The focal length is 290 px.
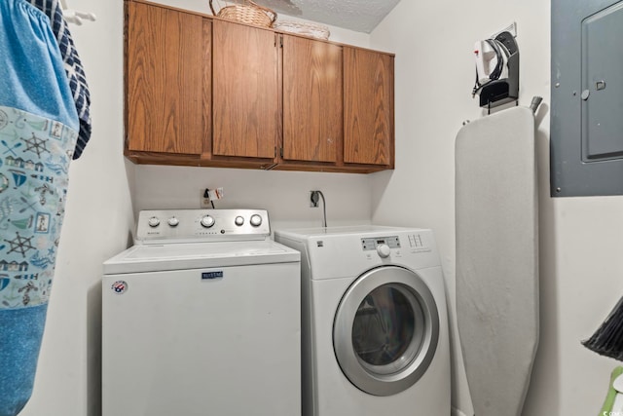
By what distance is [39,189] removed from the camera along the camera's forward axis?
430 millimetres

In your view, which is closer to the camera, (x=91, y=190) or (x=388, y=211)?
(x=91, y=190)

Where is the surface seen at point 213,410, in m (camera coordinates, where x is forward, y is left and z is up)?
(1.08, 0.36, -0.75)

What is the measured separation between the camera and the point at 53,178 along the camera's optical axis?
451 mm

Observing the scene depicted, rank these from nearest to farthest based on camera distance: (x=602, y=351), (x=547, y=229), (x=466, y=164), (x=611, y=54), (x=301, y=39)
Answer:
1. (x=602, y=351)
2. (x=611, y=54)
3. (x=547, y=229)
4. (x=466, y=164)
5. (x=301, y=39)

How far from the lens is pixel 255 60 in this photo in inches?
64.1

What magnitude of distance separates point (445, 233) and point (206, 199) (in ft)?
4.63

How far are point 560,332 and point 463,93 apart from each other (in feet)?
3.59

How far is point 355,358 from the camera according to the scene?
1.24 meters

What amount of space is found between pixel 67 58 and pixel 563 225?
1487mm

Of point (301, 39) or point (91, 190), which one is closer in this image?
point (91, 190)

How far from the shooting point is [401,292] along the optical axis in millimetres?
1422

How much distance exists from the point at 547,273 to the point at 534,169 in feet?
1.28

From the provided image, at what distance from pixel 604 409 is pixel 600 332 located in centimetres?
21

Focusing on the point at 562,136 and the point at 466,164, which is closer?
the point at 562,136

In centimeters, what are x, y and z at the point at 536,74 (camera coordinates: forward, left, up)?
(112, -86, 51)

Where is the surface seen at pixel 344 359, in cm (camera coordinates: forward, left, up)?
(122, -14, -64)

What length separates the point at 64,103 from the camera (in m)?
0.48

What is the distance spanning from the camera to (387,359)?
4.59ft

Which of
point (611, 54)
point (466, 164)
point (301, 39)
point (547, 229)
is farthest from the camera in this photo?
point (301, 39)

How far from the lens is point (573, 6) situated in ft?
3.24

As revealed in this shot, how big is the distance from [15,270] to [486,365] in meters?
1.49

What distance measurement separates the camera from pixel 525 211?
3.48 feet
